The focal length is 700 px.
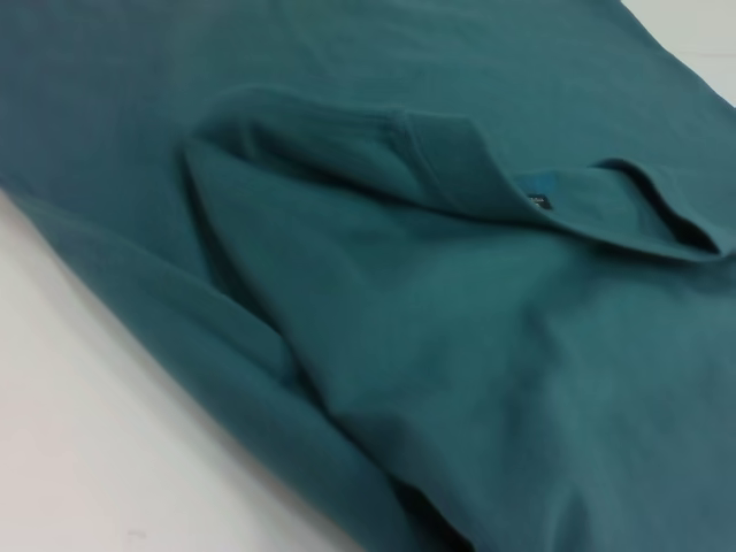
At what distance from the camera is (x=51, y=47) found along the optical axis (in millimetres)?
314

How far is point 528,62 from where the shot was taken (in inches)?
18.80

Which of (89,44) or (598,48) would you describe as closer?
(89,44)

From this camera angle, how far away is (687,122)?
49.1cm

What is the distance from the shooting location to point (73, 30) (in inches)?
12.88

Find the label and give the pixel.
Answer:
(538,202)

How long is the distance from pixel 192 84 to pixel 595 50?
0.33m

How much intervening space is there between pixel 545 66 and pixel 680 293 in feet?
0.69

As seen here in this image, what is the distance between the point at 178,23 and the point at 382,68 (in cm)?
11.6

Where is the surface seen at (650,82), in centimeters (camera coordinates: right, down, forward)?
(21.2, -14.6, 51.9)

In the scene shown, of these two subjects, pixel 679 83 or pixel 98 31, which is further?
pixel 679 83

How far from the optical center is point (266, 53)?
1.243 ft

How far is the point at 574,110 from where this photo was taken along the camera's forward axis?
45.2cm

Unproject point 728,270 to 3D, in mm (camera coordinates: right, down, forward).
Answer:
(193, -5, 371)

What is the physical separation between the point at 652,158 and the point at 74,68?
0.33 metres

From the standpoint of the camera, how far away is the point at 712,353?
1.041ft

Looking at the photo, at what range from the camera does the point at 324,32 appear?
41.4cm

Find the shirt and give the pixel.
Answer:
(460, 322)

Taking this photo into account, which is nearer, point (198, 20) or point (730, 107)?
point (198, 20)
